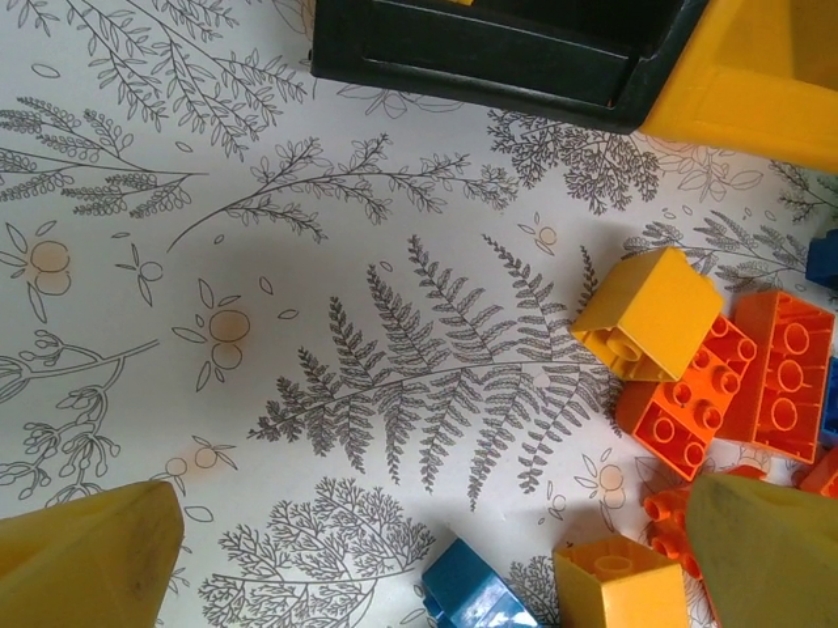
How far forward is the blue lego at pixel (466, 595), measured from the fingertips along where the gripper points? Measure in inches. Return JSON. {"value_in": 1.3}
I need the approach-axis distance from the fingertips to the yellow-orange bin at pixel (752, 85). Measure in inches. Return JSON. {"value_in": 5.2}
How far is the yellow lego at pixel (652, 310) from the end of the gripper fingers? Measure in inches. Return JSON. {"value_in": 4.8}
